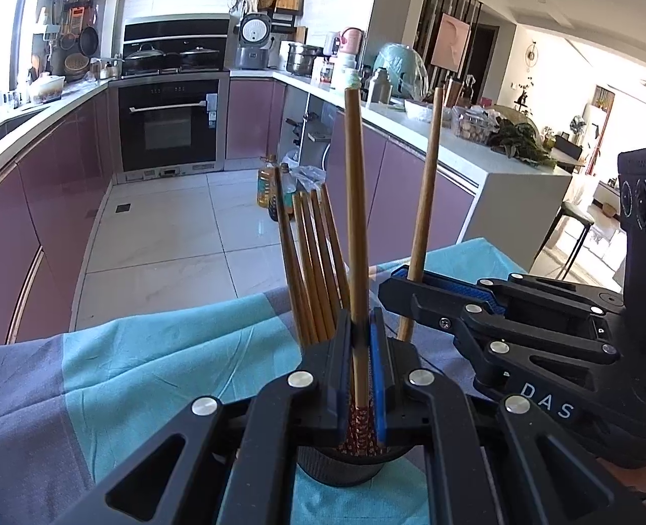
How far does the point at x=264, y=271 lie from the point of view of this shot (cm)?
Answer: Maybe 146.7 centimetres.
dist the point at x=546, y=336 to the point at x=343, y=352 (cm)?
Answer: approx 8.0 centimetres
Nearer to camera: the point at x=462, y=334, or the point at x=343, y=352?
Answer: The point at x=343, y=352 is closer to the camera.
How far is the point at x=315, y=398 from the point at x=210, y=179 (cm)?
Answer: Roughly 231.0 centimetres in a straight line.
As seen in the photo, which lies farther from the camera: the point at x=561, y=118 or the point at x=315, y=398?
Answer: My answer is the point at x=561, y=118.
